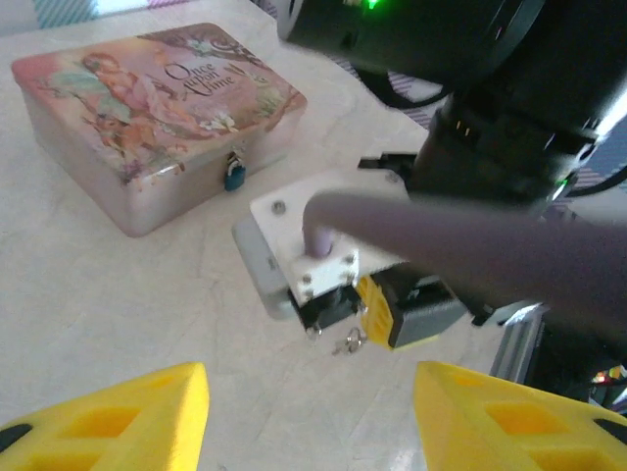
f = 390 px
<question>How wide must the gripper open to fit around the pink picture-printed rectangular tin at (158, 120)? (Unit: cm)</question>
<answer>25.1 centimetres</answer>
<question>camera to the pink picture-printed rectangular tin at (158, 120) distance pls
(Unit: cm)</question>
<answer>36.0 centimetres</answer>
